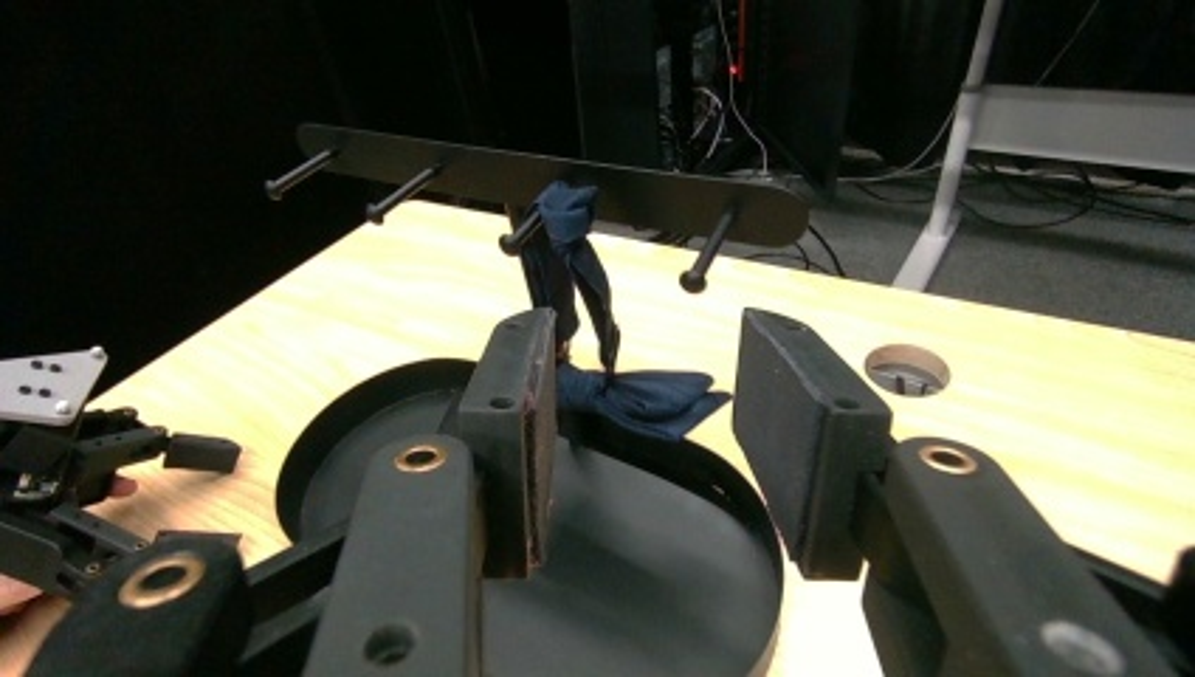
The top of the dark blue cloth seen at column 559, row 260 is 18.6 centimetres above the table.
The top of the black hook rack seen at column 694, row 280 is 17.8 centimetres above the table.
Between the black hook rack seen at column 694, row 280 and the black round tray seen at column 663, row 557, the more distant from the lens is the black round tray.
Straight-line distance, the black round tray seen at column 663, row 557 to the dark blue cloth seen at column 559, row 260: 15.8 centimetres.
